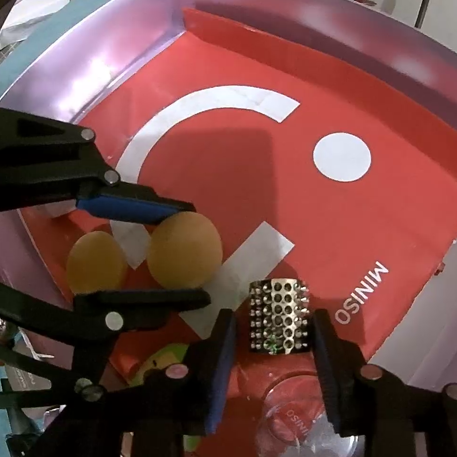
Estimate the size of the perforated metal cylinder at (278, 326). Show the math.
Real size ≈ 3.1 cm
Endpoints: (278, 278), (279, 354)
Size in the image = sqrt((279 - 278)^2 + (354 - 278)^2) = 76 px
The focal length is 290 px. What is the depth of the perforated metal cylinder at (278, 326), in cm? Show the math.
Depth = focal length * real size / size in the image = 290 * 3.1 / 76 = 11.8 cm
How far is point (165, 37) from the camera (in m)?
0.20
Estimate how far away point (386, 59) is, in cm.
12.4
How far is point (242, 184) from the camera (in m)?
0.15
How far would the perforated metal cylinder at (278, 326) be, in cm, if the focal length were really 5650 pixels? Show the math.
Depth = focal length * real size / size in the image = 5650 * 3.1 / 76 = 230.5 cm
